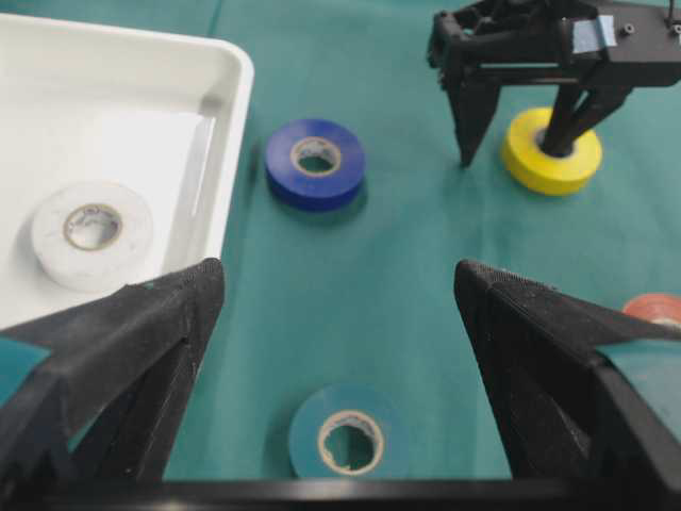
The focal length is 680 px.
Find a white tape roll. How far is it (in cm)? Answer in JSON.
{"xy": [93, 229], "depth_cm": 45.3}
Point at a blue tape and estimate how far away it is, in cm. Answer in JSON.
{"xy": [303, 191], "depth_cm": 47.7}
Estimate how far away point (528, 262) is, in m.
0.488
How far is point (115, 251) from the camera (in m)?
0.430
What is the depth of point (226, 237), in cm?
47.2
